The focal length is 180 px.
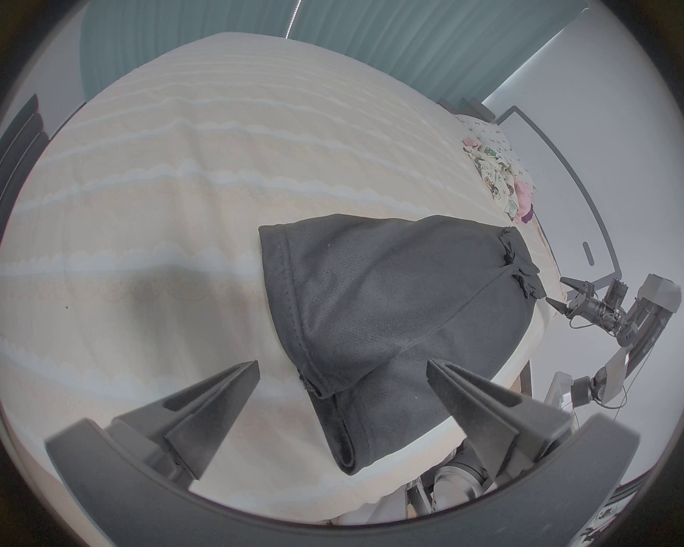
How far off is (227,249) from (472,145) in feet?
2.98

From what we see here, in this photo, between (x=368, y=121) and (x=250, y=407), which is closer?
(x=250, y=407)

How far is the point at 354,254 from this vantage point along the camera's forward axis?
0.13 meters

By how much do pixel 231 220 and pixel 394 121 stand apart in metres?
0.39

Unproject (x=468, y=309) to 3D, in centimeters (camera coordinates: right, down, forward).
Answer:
(14.2, 4.0, 18.0)

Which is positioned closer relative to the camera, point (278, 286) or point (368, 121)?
point (278, 286)

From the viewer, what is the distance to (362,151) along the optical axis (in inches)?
8.25

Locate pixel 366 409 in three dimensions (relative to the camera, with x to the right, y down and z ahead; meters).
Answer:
(0.015, 0.084, 0.098)

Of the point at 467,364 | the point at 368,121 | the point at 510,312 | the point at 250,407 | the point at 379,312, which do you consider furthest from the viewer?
the point at 368,121

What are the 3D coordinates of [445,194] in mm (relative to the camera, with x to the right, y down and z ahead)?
(172, -132, 267)

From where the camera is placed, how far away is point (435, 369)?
79 mm

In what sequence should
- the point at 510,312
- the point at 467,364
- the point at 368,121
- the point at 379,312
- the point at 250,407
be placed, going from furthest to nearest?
the point at 368,121 → the point at 510,312 → the point at 467,364 → the point at 379,312 → the point at 250,407

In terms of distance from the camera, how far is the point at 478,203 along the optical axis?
339mm

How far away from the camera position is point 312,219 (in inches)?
4.93

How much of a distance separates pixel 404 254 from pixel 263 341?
0.12 metres

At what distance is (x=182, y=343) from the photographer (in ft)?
0.26

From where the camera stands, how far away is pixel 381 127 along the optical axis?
0.27 metres

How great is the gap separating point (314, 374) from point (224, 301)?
6.7 centimetres

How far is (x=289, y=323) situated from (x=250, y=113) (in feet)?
0.77

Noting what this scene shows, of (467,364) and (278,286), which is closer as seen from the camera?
(278,286)

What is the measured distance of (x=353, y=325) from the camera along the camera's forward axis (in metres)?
0.11

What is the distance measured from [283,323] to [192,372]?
59 millimetres

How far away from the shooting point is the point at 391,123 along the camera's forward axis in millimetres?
297
